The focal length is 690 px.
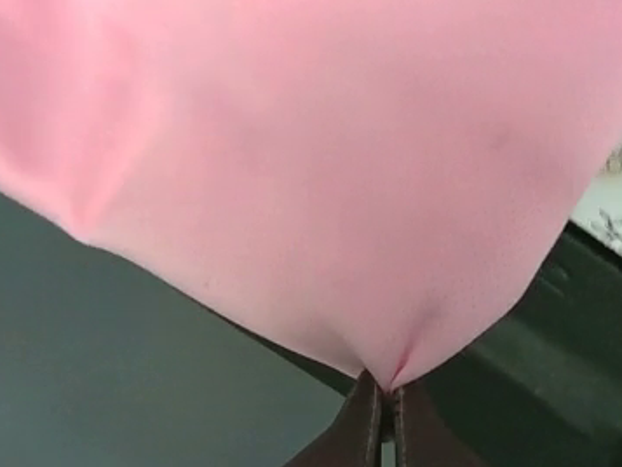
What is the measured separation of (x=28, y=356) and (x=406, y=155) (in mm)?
257

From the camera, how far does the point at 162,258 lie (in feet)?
0.638

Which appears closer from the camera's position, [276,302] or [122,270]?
[276,302]

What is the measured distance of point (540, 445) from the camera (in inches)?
9.72

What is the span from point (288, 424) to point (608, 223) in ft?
0.565

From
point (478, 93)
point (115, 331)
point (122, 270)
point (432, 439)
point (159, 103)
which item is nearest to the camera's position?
point (432, 439)

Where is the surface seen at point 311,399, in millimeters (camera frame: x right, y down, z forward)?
(0, 70, 287)

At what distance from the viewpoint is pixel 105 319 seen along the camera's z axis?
1.028 feet

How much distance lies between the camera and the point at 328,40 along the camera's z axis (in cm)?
17.3

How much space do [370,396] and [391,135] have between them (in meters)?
0.079

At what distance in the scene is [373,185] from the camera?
0.180 meters

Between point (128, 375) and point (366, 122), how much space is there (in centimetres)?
20.6

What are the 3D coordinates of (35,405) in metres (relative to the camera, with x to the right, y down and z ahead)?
(-0.148, 0.093, 0.381)

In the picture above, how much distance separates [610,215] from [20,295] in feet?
0.859

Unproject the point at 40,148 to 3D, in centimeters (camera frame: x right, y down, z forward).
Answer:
(-7.1, -2.2, 19.5)

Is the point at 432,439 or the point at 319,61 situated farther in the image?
the point at 319,61

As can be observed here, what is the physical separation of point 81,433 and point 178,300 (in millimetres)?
142

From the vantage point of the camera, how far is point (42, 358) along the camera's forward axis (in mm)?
352

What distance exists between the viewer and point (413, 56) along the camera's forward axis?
0.556 ft

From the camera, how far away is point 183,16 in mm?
179

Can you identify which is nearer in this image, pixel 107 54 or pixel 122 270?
pixel 107 54

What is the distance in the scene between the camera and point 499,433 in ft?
0.825

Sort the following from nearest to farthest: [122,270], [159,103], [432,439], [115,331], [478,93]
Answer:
[432,439]
[478,93]
[159,103]
[122,270]
[115,331]
